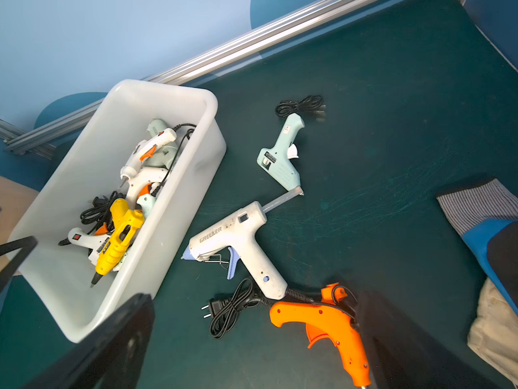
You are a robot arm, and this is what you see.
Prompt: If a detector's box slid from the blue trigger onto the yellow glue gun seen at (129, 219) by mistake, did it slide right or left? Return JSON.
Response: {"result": "left"}

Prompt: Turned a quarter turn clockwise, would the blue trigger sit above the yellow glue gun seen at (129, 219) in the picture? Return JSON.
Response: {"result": "no"}

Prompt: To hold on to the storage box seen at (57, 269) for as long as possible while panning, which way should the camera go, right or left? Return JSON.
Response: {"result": "left"}

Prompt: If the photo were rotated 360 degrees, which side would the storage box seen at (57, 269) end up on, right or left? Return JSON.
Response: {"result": "left"}

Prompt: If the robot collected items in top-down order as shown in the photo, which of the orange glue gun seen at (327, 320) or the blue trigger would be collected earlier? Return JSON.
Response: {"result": "the blue trigger"}

